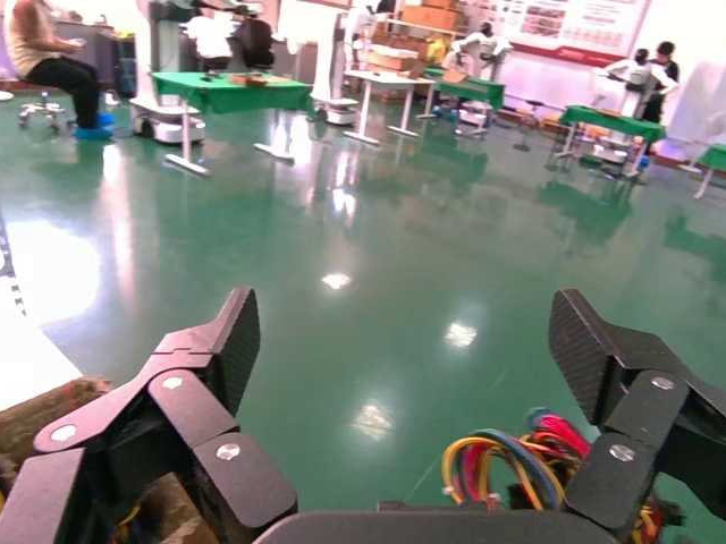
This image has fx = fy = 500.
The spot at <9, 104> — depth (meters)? about 4.89 metres
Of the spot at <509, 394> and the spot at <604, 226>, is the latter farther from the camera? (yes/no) yes
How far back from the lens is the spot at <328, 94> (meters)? about 6.34 metres
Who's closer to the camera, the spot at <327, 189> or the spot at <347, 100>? the spot at <327, 189>
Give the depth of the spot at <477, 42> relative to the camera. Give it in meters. about 7.12 metres
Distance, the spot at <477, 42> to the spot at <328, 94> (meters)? about 2.47 metres
